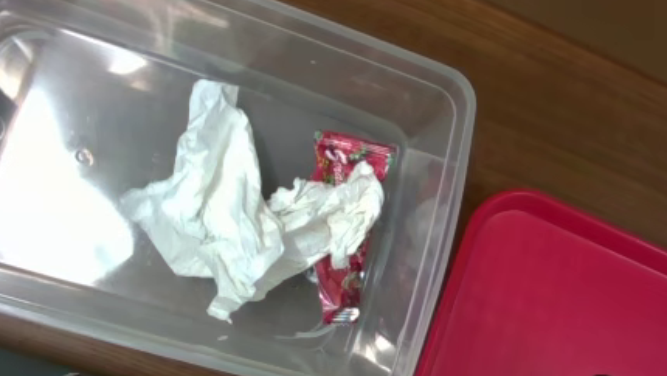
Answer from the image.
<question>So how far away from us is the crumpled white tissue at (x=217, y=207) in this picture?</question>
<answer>0.316 m from the camera.</answer>
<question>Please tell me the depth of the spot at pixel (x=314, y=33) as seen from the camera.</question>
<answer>The depth is 0.280 m.</answer>
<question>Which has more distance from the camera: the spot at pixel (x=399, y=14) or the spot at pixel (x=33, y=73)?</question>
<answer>The spot at pixel (x=399, y=14) is farther.</answer>
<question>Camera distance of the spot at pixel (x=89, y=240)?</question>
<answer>0.326 m from the camera.</answer>
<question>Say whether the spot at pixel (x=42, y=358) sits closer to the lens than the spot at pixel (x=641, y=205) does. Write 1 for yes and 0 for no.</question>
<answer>1</answer>
